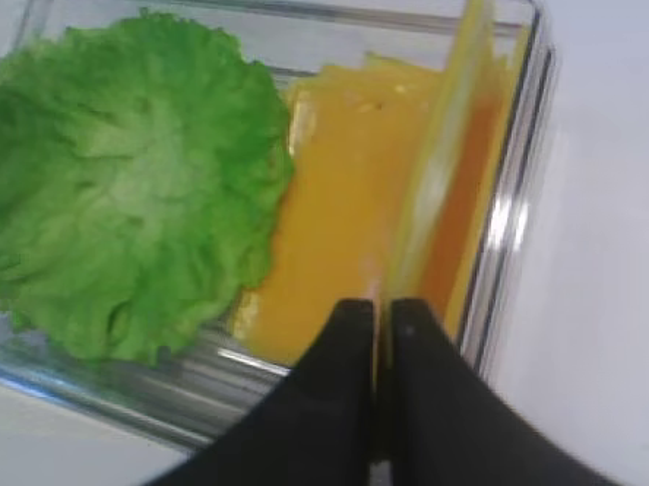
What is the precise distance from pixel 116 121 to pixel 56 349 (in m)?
0.08

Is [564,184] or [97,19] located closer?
[564,184]

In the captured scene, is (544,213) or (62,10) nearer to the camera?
(544,213)

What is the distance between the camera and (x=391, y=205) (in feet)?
0.68

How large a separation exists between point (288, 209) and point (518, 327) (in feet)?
0.27

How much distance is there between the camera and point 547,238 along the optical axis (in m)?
0.22

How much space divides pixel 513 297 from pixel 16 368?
175 mm

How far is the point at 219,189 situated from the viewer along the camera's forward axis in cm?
23.4

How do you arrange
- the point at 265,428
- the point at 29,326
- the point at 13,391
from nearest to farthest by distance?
the point at 265,428 < the point at 29,326 < the point at 13,391

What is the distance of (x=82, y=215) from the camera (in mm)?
257

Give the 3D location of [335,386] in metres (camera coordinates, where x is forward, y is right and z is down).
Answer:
(0.088, 0.001, 0.017)

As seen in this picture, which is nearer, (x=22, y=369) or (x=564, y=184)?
(x=564, y=184)

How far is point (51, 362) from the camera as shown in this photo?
25.4cm

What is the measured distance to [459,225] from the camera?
0.554ft

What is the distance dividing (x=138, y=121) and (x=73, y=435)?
4.80 inches

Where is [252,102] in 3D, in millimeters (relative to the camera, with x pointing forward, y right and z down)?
(232, -23, -46)

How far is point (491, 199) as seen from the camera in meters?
0.17

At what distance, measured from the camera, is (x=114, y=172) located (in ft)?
0.84

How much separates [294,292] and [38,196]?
0.10m

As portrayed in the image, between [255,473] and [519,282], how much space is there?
0.567ft

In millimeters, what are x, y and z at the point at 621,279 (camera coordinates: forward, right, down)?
(213, 91, 11)

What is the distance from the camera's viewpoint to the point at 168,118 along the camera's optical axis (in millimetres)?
251

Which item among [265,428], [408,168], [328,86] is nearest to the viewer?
[265,428]
